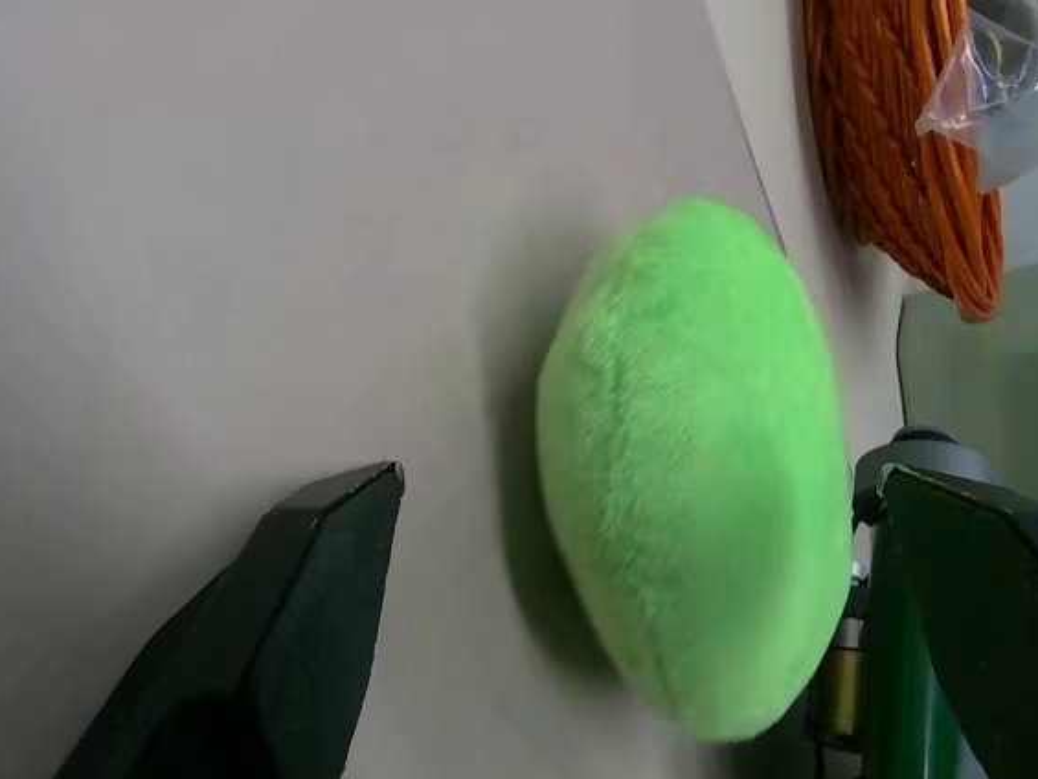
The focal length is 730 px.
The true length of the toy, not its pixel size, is 9.1 centimeters.
